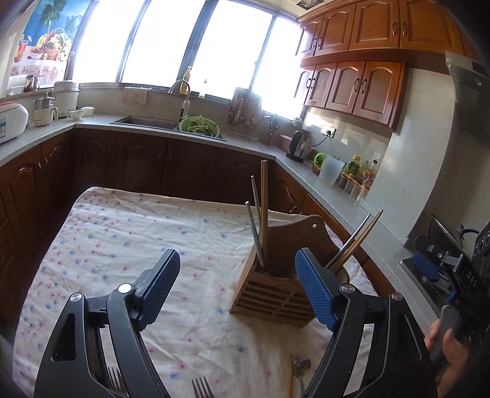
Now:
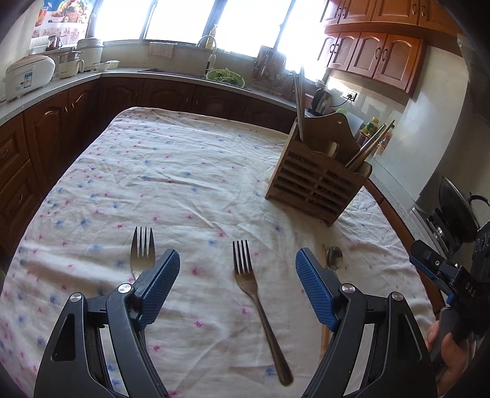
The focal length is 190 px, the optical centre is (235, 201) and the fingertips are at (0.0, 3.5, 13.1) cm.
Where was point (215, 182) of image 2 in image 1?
[174, 301]
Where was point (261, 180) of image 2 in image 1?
[226, 287]
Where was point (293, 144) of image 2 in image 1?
[254, 275]
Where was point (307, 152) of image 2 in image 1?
[271, 280]
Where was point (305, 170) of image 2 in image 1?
[269, 294]
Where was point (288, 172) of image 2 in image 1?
[251, 296]
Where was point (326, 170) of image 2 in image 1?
[292, 293]
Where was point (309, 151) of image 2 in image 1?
[272, 279]
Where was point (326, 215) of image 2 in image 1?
[297, 321]
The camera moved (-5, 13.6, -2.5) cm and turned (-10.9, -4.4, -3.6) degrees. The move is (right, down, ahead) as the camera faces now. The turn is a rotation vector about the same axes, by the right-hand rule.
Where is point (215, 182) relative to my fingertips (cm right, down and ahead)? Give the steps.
In image 1: (174, 301)
Lens distortion: too large to triangulate
Depth by eye ~ 32.2 cm
Right of the camera = (x - centre x) * depth / focal length = (215 - 235) * 32.2 / 190 = -3.4 cm
Down from the camera = (y - centre y) * depth / focal length = (182 - 201) * 32.2 / 190 = -3.2 cm
Offset = (right, down, depth) - fingertips = (-3.4, -3.2, 32.2) - (0.0, 3.5, 13.1) = (-3.4, -6.7, 19.1) cm
Between the fingers? no
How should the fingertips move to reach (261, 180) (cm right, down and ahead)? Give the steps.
In image 1: (226, 287)
Lens distortion: too large to triangulate
Depth by eye ~ 37.4 cm
Right of the camera = (x - centre x) * depth / focal length = (261 - 235) * 37.4 / 190 = 5.1 cm
Down from the camera = (y - centre y) * depth / focal length = (180 - 201) * 37.4 / 190 = -4.1 cm
Offset = (right, down, depth) - fingertips = (5.1, -4.1, 37.4) - (0.0, 3.5, 13.1) = (5.1, -7.6, 24.3) cm
Between the fingers? no
